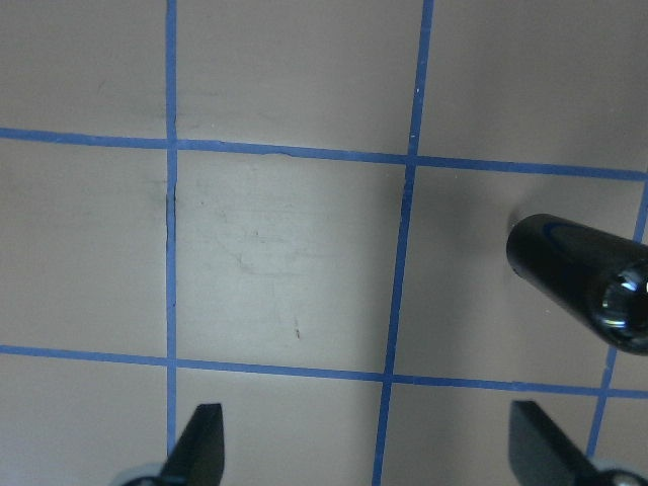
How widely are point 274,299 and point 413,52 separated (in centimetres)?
28.5

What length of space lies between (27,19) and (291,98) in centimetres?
26.3

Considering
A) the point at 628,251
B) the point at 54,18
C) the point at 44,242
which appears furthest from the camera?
the point at 44,242

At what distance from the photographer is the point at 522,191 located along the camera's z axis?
1.553 ft

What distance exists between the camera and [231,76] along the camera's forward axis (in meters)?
0.454

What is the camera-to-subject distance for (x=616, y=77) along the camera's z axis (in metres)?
0.449

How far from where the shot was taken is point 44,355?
52.0 centimetres

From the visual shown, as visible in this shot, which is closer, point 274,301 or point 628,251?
point 628,251

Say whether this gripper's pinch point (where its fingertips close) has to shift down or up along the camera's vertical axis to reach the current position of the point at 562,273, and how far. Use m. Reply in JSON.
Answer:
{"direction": "up", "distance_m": 0.035}

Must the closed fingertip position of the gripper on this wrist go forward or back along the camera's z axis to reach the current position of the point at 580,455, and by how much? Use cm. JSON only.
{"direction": "back", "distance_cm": 4.7}

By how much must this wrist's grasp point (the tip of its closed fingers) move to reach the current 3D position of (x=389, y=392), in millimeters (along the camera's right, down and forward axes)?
(56, 109, 362)

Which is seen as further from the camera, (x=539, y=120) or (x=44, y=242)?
(x=44, y=242)

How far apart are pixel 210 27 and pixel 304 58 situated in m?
0.094

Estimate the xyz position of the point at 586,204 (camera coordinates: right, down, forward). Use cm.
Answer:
(26.2, -3.9, 47.5)

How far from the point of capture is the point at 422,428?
1.745 ft

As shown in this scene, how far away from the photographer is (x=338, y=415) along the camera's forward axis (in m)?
0.530

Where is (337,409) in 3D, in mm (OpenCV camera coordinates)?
(10, 189, 529)

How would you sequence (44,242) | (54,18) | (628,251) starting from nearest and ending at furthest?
(628,251), (54,18), (44,242)

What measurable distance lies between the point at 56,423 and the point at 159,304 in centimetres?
19.7

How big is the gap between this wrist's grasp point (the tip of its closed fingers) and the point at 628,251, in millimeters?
242

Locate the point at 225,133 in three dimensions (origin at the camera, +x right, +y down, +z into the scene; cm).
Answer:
(-10.3, -10.9, 46.6)

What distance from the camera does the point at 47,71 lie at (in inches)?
17.95

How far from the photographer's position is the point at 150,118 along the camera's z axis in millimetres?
464

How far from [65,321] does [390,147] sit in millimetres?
396

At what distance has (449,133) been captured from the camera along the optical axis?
46.3 centimetres

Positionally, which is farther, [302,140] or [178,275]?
[178,275]

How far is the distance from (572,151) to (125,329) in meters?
0.503
